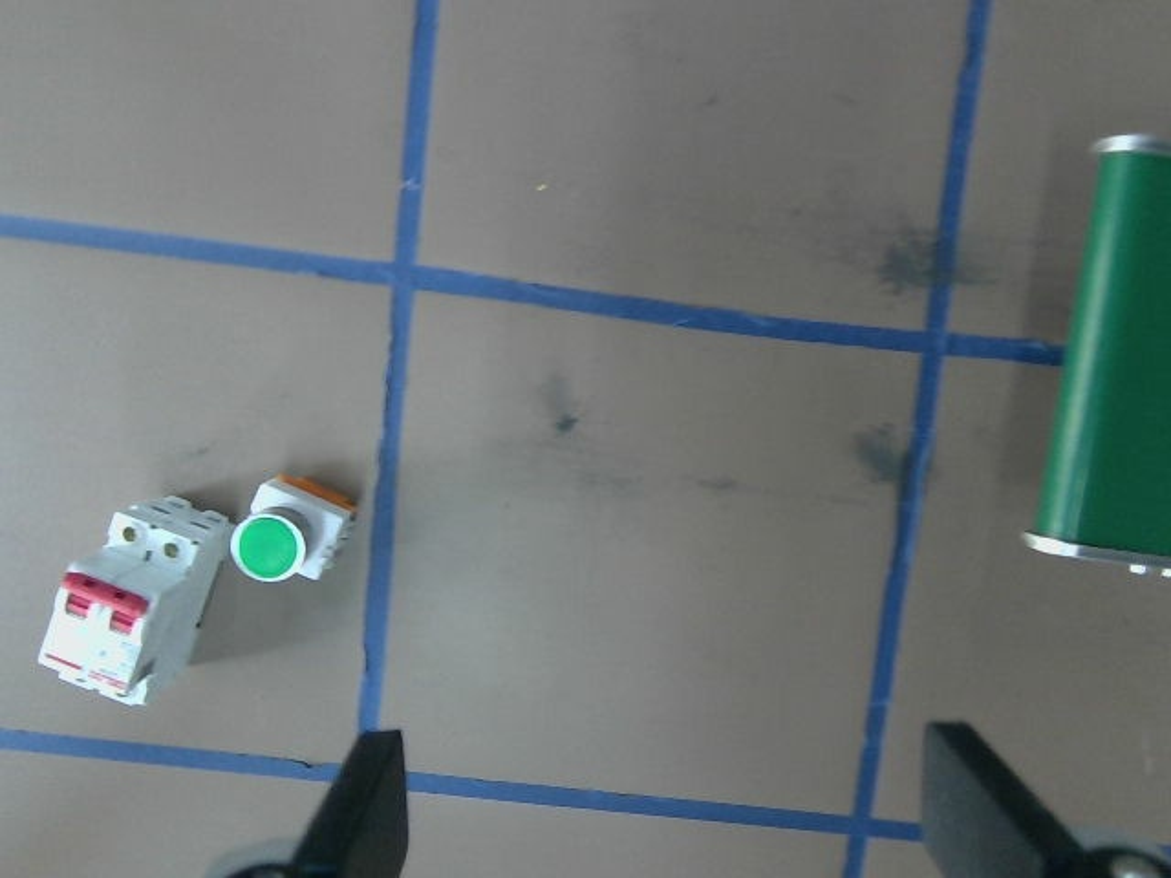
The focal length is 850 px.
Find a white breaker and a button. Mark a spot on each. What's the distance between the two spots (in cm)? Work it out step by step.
White breaker: pixel (119, 606), depth ≈ 34.4 cm
Button: pixel (271, 546), depth ≈ 36.5 cm
Offset in the image plane ≈ 5.9 cm
Depth offset = 36.5 − 34.4 = 2.1 cm
Total distance = √(offset in the image plane² + depth offset²) = √(5.9² + 2.1²) = 6.3 cm
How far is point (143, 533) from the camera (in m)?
0.366
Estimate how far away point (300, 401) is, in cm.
38.8
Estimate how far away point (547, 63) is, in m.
0.374
